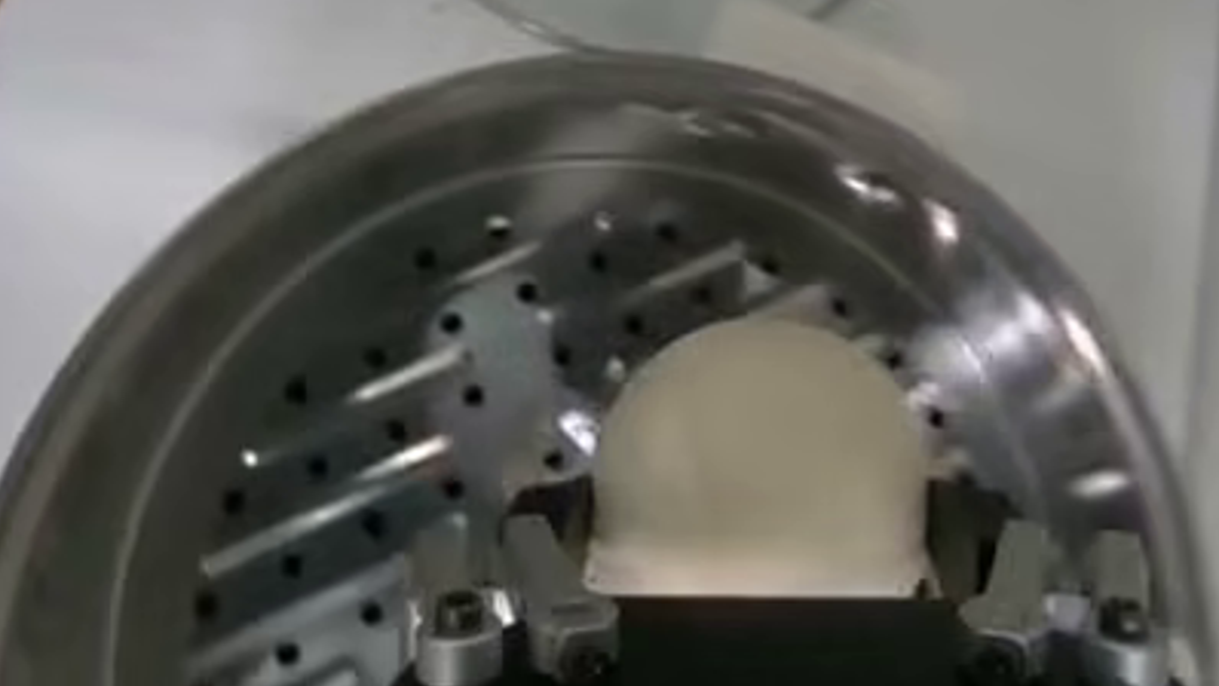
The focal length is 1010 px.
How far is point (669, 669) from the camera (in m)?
0.15
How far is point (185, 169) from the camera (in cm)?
45.0
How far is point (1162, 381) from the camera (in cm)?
50.8
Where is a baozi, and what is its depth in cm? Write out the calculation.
Location: (751, 463)
Endpoints: (598, 454), (929, 454)
Apparent size = 929 - 598 = 331 px
Actual size ≈ 7.5 cm
Distance = focal length · actual size / apparent size = 1010 · 7.5 / 331 = 22.9 cm
